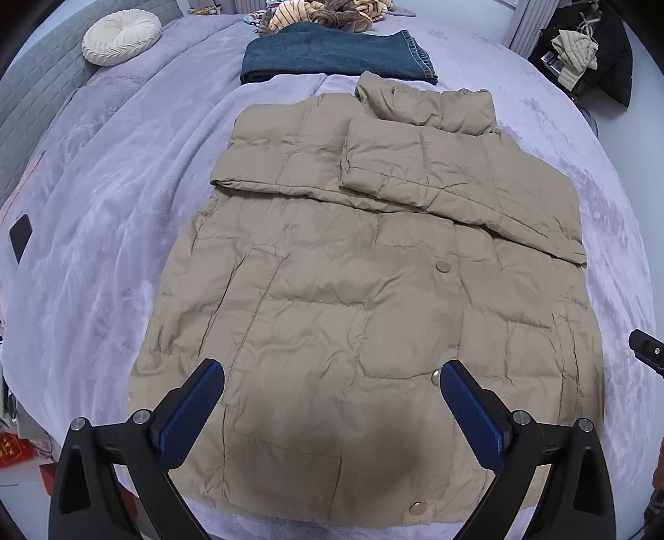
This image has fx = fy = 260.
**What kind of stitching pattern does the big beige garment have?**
Quilted, puffy panels

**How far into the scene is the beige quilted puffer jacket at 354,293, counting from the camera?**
0.228 m

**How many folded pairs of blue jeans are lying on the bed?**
There is one folded pair of blue jeans.

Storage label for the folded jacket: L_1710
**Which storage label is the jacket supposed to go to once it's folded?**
The folded jacket should go to L_1710.

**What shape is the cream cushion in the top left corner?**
Round

